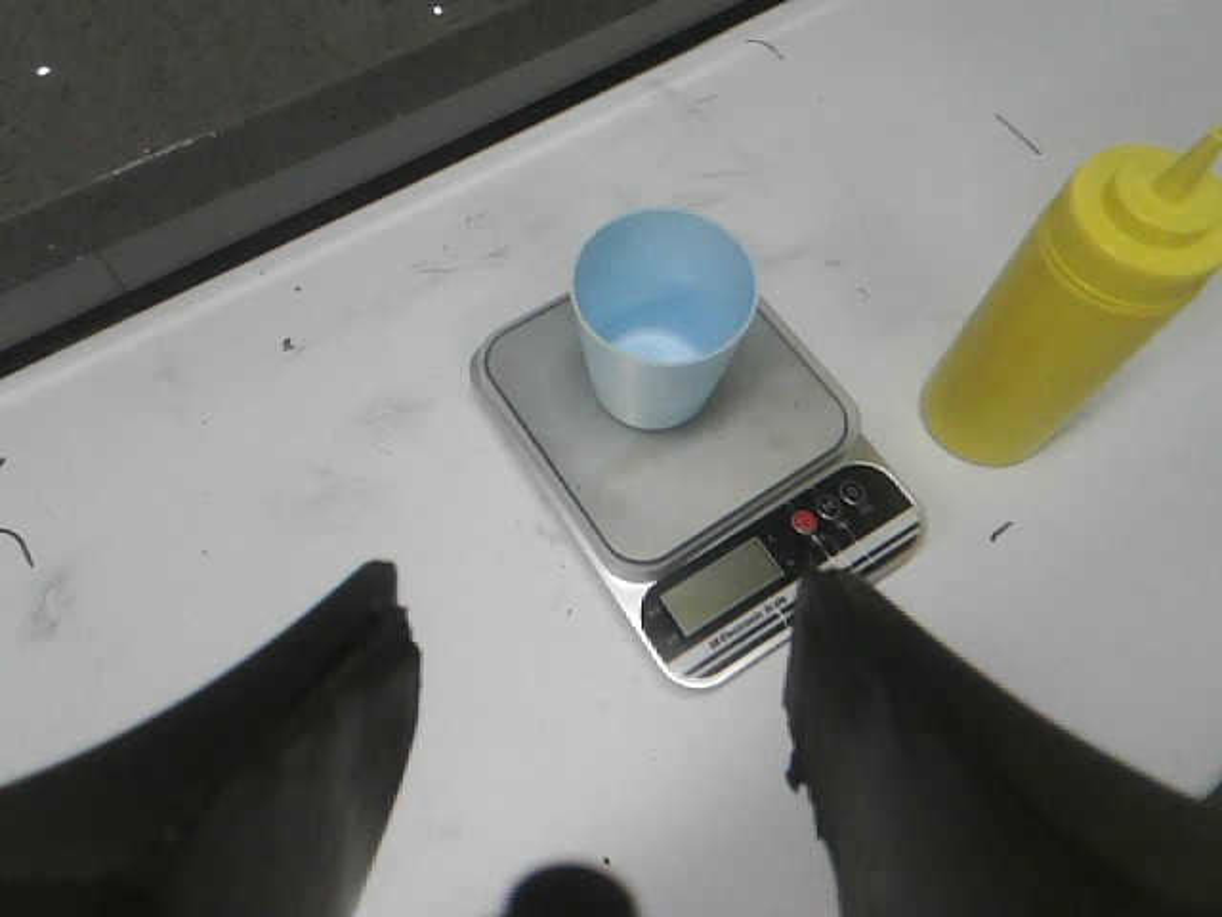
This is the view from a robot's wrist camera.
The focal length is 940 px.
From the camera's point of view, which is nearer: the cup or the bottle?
bottle

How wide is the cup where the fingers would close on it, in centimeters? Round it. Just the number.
7

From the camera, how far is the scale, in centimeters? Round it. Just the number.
42

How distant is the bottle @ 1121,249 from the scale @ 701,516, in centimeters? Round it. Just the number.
19

